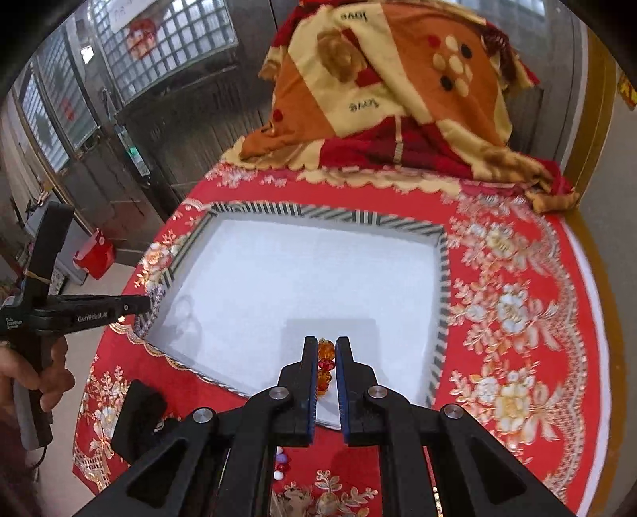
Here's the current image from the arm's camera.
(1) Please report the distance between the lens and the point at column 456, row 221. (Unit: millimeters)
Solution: 303 mm
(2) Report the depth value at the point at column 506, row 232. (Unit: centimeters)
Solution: 27.9 cm
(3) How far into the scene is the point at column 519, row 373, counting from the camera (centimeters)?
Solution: 18.1 cm
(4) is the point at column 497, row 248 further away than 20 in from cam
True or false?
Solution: False
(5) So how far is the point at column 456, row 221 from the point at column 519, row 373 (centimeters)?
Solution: 21.9 cm
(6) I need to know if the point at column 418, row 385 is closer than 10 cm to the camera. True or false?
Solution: False
